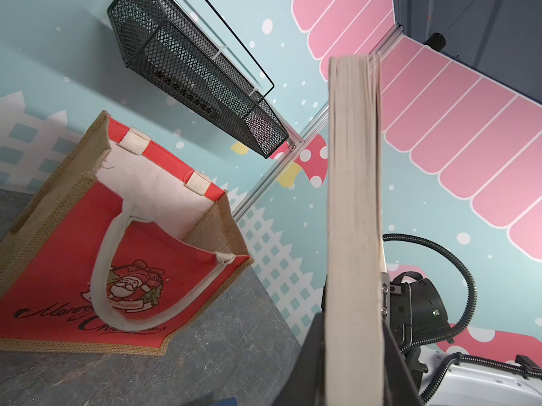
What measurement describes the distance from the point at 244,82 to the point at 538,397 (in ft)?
2.273

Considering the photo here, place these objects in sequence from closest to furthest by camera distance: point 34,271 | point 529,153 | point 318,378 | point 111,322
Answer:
point 318,378, point 34,271, point 111,322, point 529,153

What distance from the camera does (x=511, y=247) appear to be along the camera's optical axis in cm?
62.2

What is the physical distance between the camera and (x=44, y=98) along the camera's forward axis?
457 millimetres

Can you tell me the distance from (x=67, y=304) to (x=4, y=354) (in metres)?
0.090

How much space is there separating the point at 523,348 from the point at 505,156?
44.9cm

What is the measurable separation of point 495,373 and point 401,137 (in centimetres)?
60.7

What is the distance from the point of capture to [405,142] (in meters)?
0.768

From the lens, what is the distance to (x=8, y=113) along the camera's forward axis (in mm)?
438

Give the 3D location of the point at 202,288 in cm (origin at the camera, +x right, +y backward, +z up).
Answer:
(-10.2, -38.1, -11.8)

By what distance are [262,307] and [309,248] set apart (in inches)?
8.93

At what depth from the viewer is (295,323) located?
81.1 centimetres

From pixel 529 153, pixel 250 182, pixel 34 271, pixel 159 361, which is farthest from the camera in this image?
pixel 250 182

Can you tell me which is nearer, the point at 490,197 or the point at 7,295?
the point at 7,295

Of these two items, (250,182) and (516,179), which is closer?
(516,179)

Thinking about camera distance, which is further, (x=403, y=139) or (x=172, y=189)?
(x=403, y=139)

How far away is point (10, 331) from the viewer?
0.303m

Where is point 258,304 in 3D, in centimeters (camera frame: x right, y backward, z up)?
(-3.7, -75.7, -28.1)

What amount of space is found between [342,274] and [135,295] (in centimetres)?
35.4

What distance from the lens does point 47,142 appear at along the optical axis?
1.655 ft

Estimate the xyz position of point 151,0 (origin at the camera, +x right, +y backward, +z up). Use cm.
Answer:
(-19.3, -40.4, 30.8)

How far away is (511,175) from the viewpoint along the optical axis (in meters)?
0.647

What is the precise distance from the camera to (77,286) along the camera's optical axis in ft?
0.993
